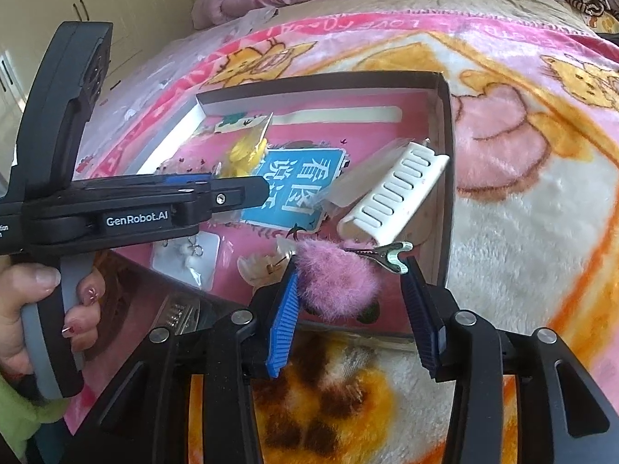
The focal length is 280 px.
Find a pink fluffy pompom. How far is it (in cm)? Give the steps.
Position in the image: (340, 283)
Opposite edges: (299, 281), (377, 276)
Span in the image = √((377 - 299)² + (281 - 276)²) = 78 px
Real span ≈ 3.0 cm
Distance = focal length × real span / span in the image = 280 × 3.0 / 78 = 10.8 cm
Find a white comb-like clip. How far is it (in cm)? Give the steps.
Position in the image: (383, 212)
Opposite edges: (379, 182), (414, 214)
Span in the image = √((414 - 379)² + (214 - 182)²) = 47 px
Real span ≈ 2.5 cm
Distance = focal length × real span / span in the image = 280 × 2.5 / 47 = 14.9 cm
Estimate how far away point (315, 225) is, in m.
0.189
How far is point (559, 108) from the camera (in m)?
0.230
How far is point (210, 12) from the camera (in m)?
1.155
